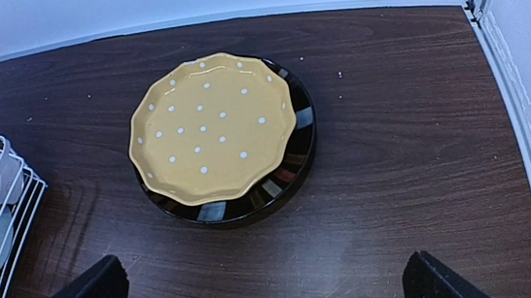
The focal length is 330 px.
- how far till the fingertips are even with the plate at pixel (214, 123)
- approximately 274 mm
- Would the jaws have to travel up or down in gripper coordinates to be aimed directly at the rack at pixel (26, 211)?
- down
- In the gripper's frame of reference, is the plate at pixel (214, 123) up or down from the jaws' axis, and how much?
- down by 86 mm
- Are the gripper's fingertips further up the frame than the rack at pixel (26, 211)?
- no
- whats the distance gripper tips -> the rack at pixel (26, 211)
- approximately 427 mm
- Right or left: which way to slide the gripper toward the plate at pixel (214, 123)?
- left
